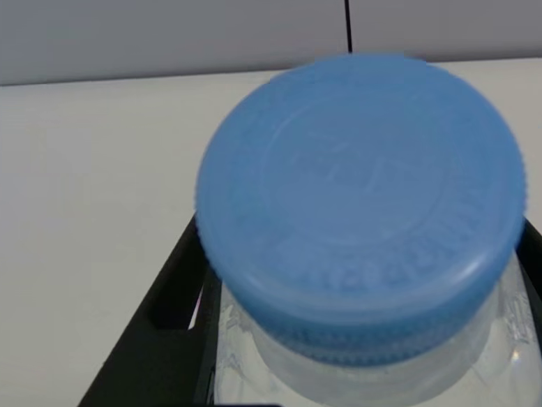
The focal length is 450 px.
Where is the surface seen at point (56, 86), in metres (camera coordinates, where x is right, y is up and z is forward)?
(-0.210, 0.116, 0.469)

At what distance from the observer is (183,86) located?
430 millimetres

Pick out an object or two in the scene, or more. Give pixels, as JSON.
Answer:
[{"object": "light-blue cap", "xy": [360, 201]}]

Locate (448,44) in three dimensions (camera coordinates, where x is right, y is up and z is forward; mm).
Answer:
(150, 134, 364)

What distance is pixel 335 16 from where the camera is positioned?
36.2 centimetres

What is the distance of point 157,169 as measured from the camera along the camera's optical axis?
36.9 centimetres

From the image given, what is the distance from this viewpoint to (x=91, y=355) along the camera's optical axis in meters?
0.284

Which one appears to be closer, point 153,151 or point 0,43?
point 153,151

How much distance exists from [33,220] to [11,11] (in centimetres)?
18.7

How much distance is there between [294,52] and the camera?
1.299 feet

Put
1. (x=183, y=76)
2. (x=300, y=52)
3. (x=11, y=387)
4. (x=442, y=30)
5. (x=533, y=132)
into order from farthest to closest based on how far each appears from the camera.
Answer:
(x=183, y=76) → (x=300, y=52) → (x=442, y=30) → (x=533, y=132) → (x=11, y=387)

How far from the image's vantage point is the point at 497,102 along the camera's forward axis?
13.40 inches

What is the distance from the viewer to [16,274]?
1.097 ft

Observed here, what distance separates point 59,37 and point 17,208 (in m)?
0.160

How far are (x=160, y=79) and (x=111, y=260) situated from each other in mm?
196

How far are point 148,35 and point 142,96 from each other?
0.179 feet

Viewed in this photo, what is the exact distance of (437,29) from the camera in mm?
356

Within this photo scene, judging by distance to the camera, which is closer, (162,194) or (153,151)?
(162,194)
